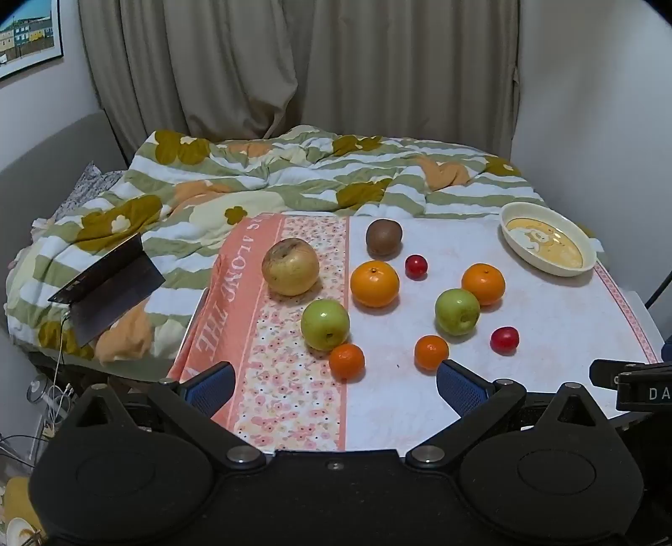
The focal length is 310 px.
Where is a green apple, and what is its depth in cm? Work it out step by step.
Pixel: (325, 321)
Edges: (325, 298), (325, 350)
Span in the image = 350 - 298 = 52 px
Physical span: about 5.4 cm
Depth = focal length * physical span / span in the image = 310 * 5.4 / 52 = 32.2 cm
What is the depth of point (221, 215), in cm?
83.7
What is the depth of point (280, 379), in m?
0.319
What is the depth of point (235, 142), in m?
1.326
